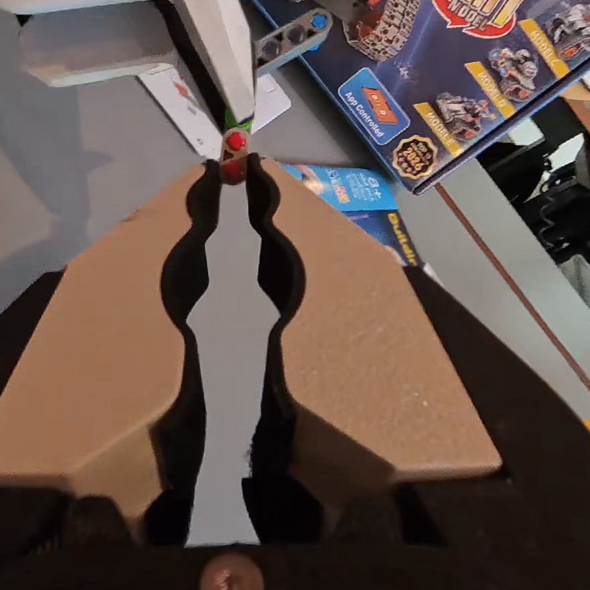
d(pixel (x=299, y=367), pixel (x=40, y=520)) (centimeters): 4
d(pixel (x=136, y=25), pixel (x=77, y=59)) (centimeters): 2
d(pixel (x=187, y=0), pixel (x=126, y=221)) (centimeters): 6
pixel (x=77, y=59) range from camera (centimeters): 15
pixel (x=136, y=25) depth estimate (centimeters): 16
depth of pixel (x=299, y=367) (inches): 3
